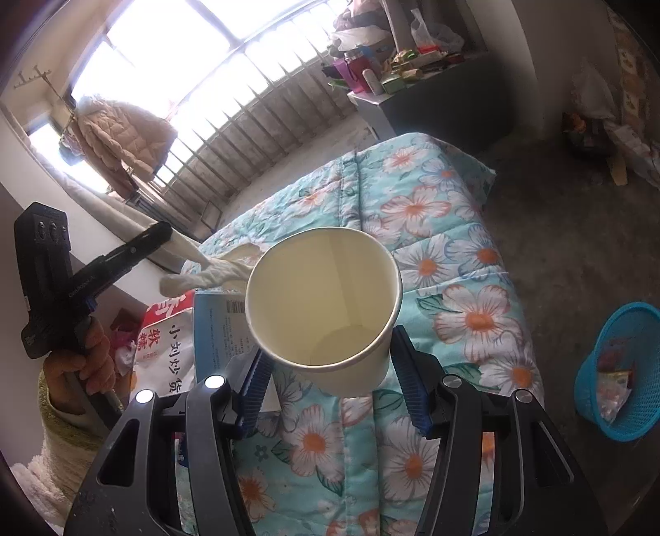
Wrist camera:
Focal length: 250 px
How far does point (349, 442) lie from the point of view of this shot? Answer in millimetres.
161

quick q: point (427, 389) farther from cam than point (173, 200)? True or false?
False.

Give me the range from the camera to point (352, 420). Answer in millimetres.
170

